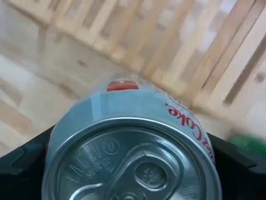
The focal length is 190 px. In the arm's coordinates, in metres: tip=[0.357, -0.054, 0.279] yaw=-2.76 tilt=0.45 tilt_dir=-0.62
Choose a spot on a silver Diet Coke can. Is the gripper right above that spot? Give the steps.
Silver Diet Coke can: at (127, 149)
Spot straight below the gripper: (127, 132)
Offset right in the image ~ 0.008 m
Offset up in the image ~ 0.001 m
Image right, in the arm's axes = (cos(yaw), sin(yaw)) = (cos(-2.76), sin(-2.76)) = (-0.928, -0.372)
Image up, in the arm's axes = (-sin(yaw), cos(yaw)) = (0.372, -0.928)
Move = offset right * image right + offset up * image up = 0.008 * (-0.928, -0.372) + 0.001 * (0.372, -0.928) = (-0.007, -0.004) m
Goal = tip + move = (0.357, -0.054) + (-0.007, -0.004) = (0.350, -0.058) m
Length of the move = sqrt((-0.007)**2 + (-0.004)**2) = 0.008 m
Lined up (within 0.02 m)? 0.008 < 0.02, so yes
